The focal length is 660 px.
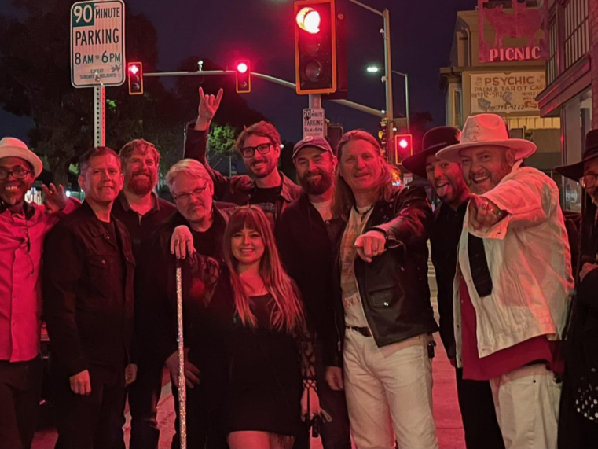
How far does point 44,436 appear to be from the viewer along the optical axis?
5588 mm

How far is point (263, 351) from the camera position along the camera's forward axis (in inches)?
156

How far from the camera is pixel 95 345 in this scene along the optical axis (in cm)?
410

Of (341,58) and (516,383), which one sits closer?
(516,383)

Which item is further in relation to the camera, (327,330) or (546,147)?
(546,147)

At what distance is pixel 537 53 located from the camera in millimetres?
20372

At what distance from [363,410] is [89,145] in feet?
100

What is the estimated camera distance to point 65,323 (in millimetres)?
3877

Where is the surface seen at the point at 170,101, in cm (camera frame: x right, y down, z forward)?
(-880, -848, 4470)

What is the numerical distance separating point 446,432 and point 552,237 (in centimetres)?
281

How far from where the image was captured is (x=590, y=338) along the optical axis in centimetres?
324

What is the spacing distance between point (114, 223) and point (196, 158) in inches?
68.2

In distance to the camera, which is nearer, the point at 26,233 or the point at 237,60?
the point at 26,233

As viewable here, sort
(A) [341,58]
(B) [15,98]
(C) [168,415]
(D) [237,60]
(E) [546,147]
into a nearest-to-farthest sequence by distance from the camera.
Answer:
(C) [168,415] < (A) [341,58] < (D) [237,60] < (E) [546,147] < (B) [15,98]

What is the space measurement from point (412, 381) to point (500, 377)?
48cm

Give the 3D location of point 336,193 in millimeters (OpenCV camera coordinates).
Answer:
(245, -201, 4317)

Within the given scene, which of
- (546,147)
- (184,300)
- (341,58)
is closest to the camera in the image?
(184,300)

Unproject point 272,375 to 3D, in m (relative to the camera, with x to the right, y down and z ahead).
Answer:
(-0.16, 0.91, 3.96)

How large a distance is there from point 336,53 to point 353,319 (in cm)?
557

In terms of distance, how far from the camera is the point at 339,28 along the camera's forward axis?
8778 millimetres

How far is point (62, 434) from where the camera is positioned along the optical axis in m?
4.01

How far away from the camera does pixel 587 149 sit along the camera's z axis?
11.2 ft

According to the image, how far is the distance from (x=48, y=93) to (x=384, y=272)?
33503mm
